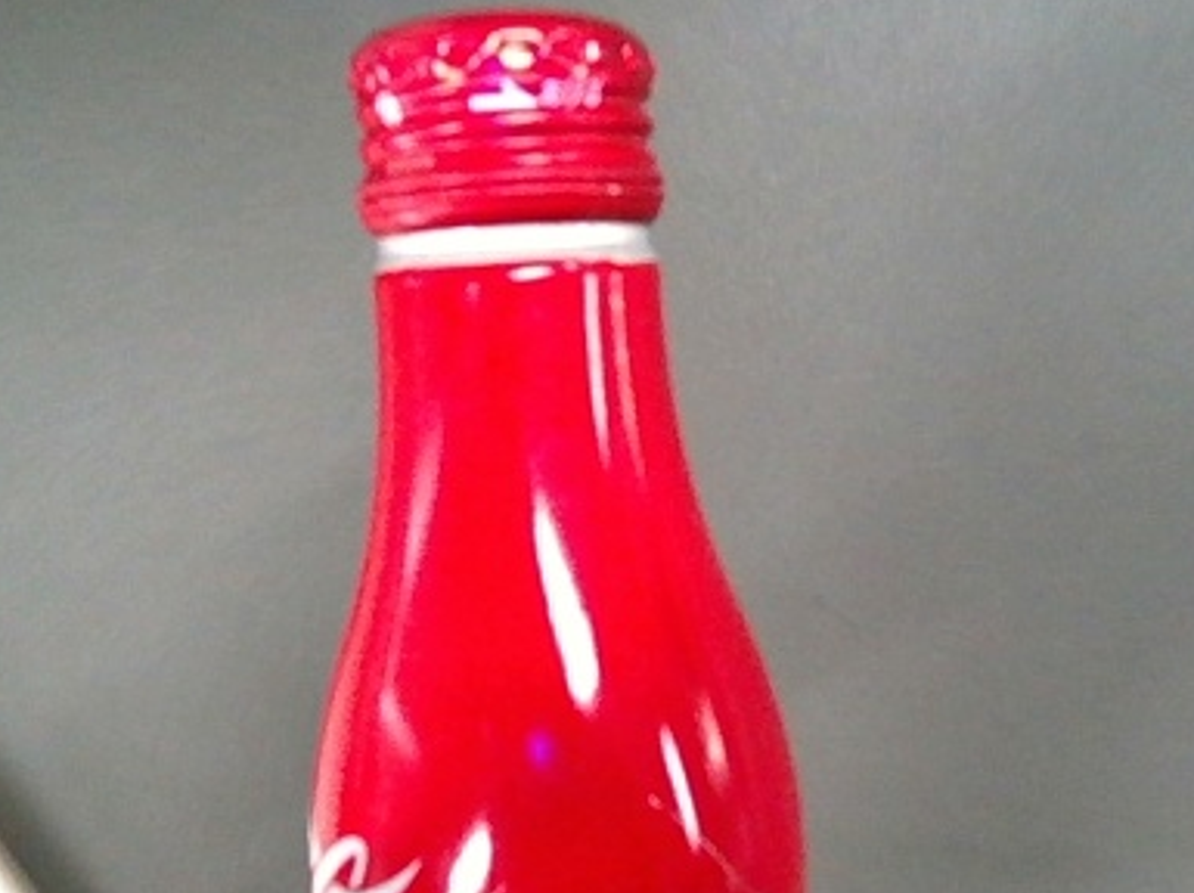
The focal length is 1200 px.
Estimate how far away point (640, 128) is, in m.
0.111
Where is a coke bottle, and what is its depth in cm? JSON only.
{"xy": [556, 813], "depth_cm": 10.8}
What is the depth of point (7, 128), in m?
0.254
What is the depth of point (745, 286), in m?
0.266
